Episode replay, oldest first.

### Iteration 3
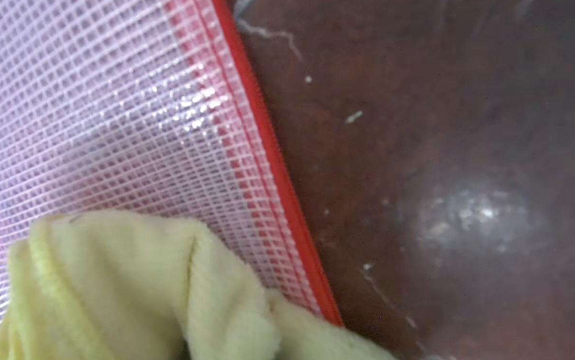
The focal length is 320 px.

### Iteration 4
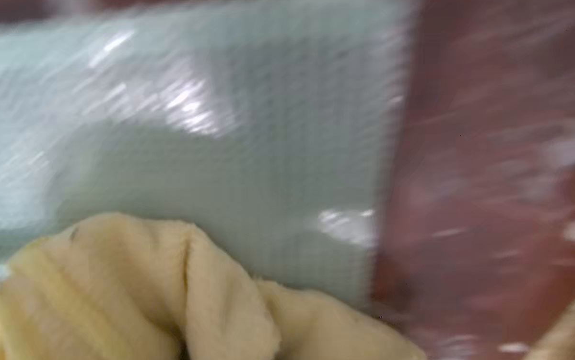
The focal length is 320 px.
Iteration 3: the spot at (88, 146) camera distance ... 80 millimetres
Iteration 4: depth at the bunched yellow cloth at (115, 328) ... 70 millimetres
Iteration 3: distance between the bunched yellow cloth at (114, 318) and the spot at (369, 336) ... 68 millimetres
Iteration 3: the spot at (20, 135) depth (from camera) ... 79 millimetres
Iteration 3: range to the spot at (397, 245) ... 87 millimetres
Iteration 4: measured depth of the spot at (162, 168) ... 74 millimetres
